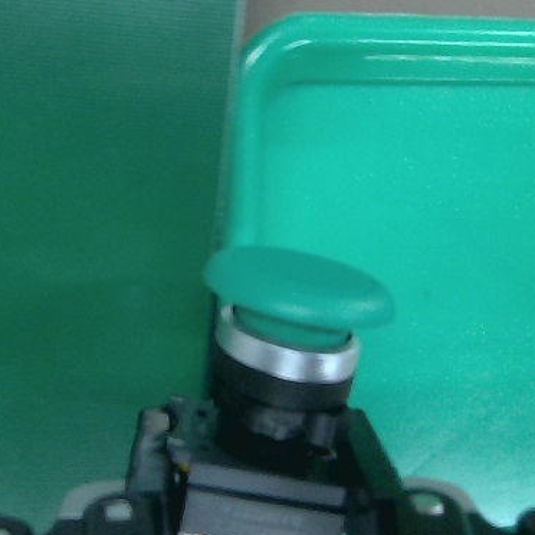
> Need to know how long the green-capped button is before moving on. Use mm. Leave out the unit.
44
